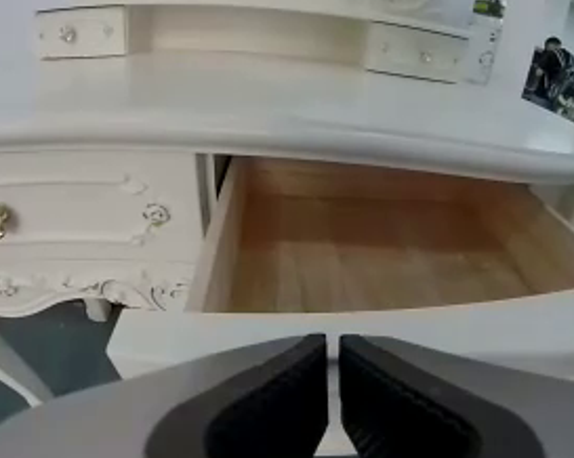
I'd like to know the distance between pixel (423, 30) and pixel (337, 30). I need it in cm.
16.9cm

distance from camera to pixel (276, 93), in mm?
277mm

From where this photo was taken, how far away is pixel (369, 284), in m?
0.278m

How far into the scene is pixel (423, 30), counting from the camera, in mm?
394mm

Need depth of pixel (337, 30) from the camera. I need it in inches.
19.6in

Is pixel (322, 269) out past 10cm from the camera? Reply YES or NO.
YES

